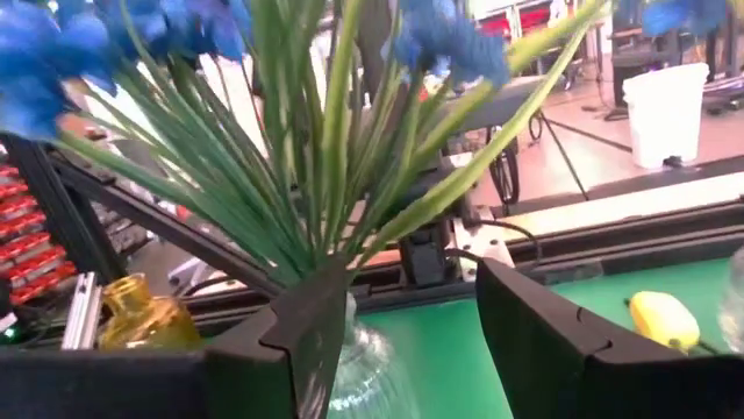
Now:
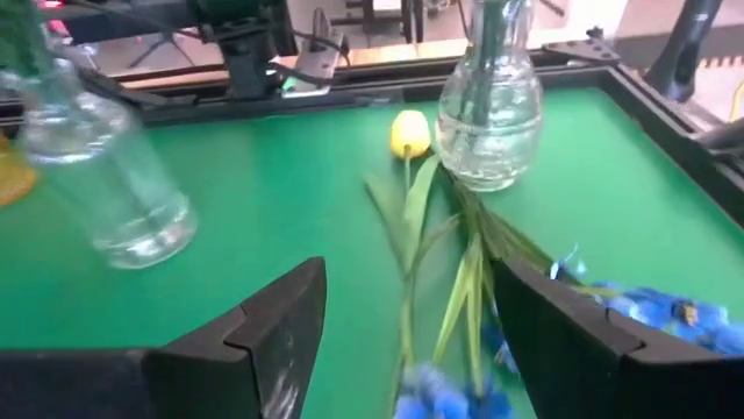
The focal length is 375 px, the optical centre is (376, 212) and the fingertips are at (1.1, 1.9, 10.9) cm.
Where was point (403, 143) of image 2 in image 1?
[668, 337]
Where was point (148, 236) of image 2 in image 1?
out of view
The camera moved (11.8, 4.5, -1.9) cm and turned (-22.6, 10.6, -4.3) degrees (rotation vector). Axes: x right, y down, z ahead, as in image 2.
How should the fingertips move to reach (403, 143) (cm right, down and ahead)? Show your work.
Match in image 1: (668, 337)
Lens distortion: small
Corrected for the turn = (668, 337) rotated by (22.6, -10.6, 4.3) degrees = (554, 195)
Parallax in x = 554 − 403 = 151 px
Pixels from centre = 554 − 376 = 178 px
Depth = (focal length × move right − pixels from centre × move ahead) / parallax = (375 × 11.8 − 178 × (-1.9)) / 151 = (4425 − (-338.2)) / 151 = 4763.2 / 151 = 31.5 cm
Right of the camera = (x − centre x) × depth / focal length = (403 − 376) × 31.5 / 375 = 2.3 cm
Down from the camera = (y − centre y) × depth / focal length = (143 − 212) × 31.5 / 375 = -5.8 cm
From the fingertips = (right, down, depth) − fingertips = (2.3, -5.8, 31.5) − (1.1, 1.9, 10.9) = (1.2, -7.7, 20.6) cm
Between the fingers? no
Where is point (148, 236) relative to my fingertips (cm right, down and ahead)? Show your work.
Match in image 1: out of view, so can't triangulate
Depth by eye ≈ 25.4 cm
Right of the camera ≈ -15.7 cm
Down from the camera ≈ 1.7 cm
From the fingertips = (right, down, depth) − fingertips = (-15.7, 1.7, 25.4) − (1.1, 1.9, 10.9) = (-16.8, -0.2, 14.5) cm
Between the fingers? no
